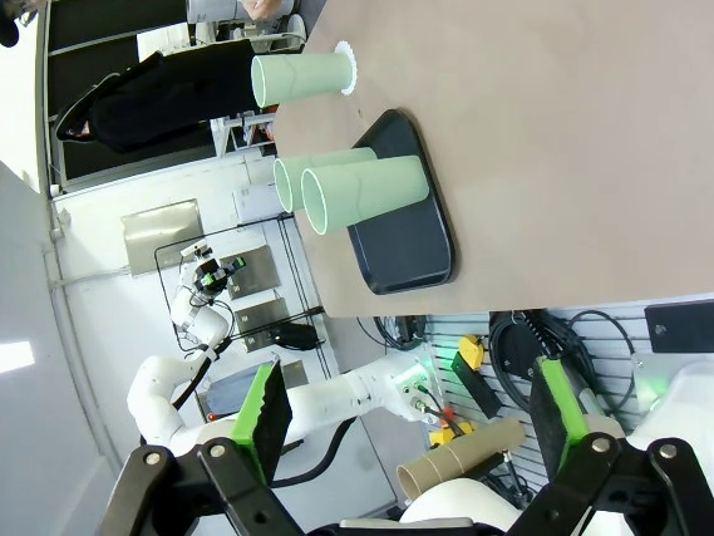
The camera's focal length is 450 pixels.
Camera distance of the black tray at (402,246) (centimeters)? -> 73.8
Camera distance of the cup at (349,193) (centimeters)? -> 55.0
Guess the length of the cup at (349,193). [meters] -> 0.168
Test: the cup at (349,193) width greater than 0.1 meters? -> no
